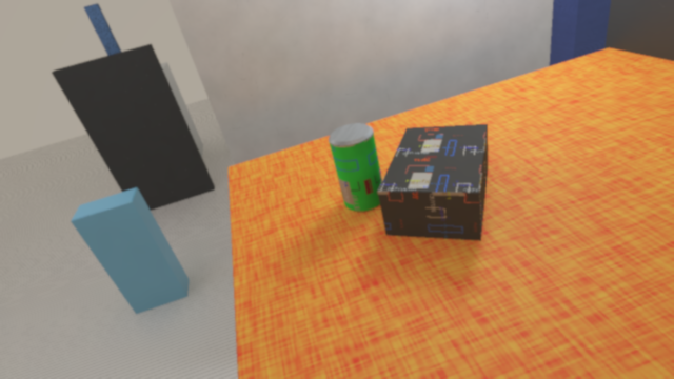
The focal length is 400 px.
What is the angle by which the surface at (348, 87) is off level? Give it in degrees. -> 90 degrees.
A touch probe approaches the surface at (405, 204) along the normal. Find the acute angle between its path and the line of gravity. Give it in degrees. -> 90 degrees.
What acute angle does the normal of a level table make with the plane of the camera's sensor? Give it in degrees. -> 31 degrees.
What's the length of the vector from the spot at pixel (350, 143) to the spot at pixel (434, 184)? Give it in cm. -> 12.8 centimeters.
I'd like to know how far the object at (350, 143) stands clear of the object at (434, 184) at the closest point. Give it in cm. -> 2.2 centimeters.
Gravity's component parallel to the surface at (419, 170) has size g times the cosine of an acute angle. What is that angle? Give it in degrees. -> 90 degrees.
